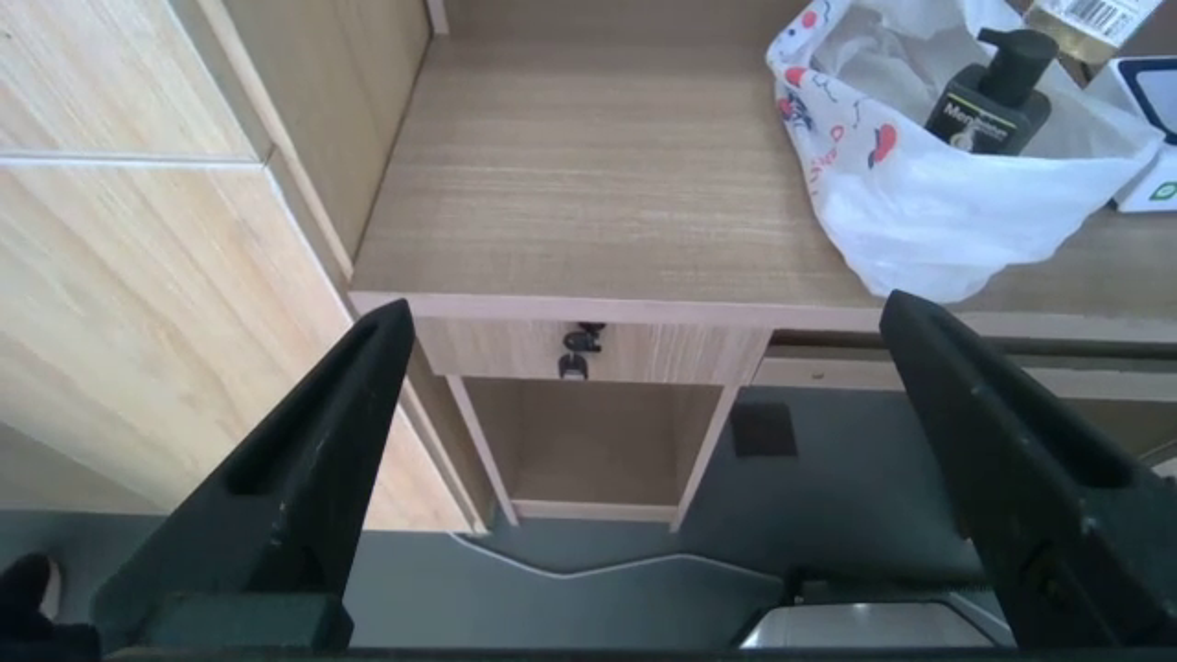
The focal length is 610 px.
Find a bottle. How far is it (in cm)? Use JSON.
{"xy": [990, 111], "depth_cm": 39.3}
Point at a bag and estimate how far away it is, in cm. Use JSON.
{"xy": [933, 212], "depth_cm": 36.2}
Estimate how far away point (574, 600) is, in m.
0.99
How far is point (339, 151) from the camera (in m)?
0.41
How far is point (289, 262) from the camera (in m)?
0.40
